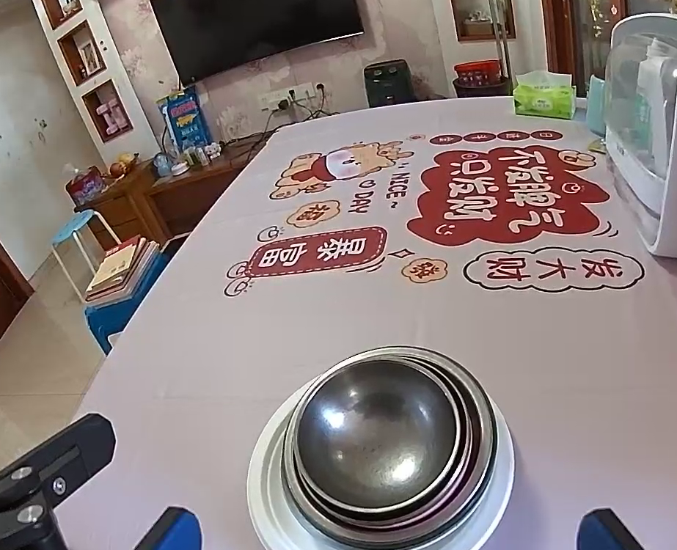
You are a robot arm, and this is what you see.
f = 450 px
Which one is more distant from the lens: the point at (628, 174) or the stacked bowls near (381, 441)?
the point at (628, 174)
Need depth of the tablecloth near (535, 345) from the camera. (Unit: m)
0.409 m
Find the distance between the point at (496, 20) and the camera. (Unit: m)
1.807 m
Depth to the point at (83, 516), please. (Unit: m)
0.393 m
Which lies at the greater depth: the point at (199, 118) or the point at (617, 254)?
the point at (199, 118)
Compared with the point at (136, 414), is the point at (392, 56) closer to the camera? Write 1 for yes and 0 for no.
0
